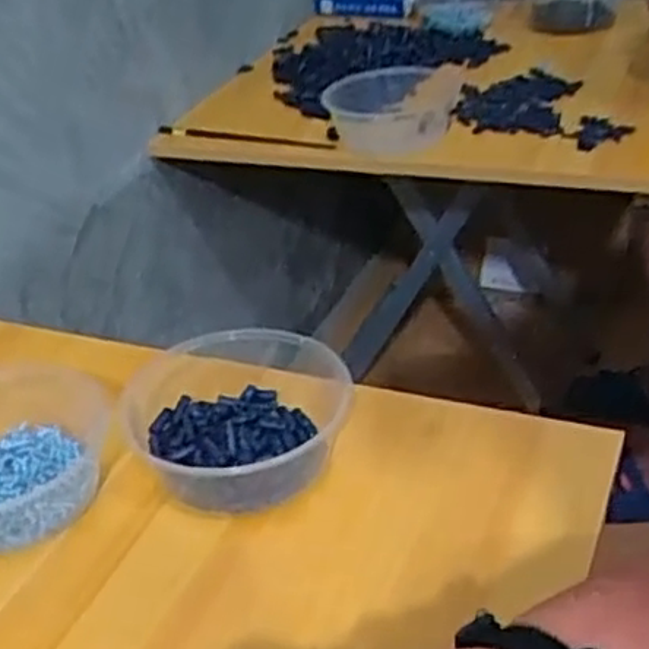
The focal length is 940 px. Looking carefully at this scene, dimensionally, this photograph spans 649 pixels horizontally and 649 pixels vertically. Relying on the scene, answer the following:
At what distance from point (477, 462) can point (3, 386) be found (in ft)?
1.003

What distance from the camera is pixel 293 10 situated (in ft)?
5.102

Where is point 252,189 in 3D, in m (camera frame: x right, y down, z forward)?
(-0.091, -0.169, 1.186)

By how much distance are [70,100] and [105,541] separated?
490mm

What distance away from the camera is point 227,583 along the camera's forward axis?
501mm

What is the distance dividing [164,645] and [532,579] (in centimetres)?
19.5

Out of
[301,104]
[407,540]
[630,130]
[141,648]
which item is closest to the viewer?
[141,648]

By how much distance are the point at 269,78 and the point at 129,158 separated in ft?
0.650

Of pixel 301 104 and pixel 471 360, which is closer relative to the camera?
pixel 301 104

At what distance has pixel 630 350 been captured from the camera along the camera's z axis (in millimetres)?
1291

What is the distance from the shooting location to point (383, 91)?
0.979 meters

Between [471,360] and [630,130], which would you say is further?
[471,360]

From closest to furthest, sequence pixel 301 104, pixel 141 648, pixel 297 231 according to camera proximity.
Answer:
pixel 141 648 < pixel 301 104 < pixel 297 231

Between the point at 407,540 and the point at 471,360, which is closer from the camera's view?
the point at 407,540

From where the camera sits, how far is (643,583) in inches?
14.55

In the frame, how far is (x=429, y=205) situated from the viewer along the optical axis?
109.8 cm

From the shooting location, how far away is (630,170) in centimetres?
91.4

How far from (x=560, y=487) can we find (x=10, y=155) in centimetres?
56.1

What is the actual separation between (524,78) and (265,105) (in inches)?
10.79

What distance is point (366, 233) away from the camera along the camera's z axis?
1.375 m

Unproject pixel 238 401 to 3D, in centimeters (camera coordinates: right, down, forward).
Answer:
(-5.5, 5.0, 60.5)

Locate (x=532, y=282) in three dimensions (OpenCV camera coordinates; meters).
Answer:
(0.317, -0.063, 1.468)

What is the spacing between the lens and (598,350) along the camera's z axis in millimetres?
1307
